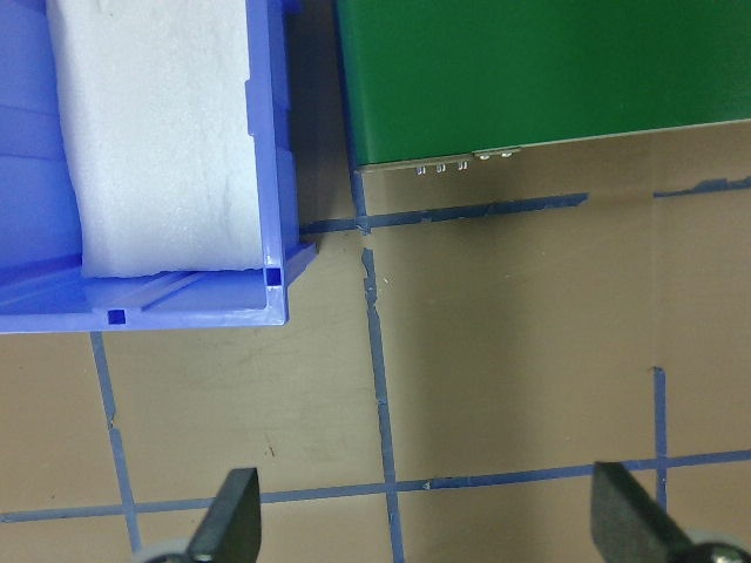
In the approach direction, what's the distance between the fingertips and the foam?
Answer:
Approx. 255 mm.
Along the approach axis, how far is the glossy blue plastic bin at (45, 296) ahead of the jaws?
Answer:
Approx. 203 mm.
Lining up with the glossy blue plastic bin — what's the left/right and up/down move for the gripper?
Answer:
236 mm to the left, 26 mm up.
The foam — how much sideways and how much up or down to line up?
Answer:
175 mm to the left, 128 mm up.
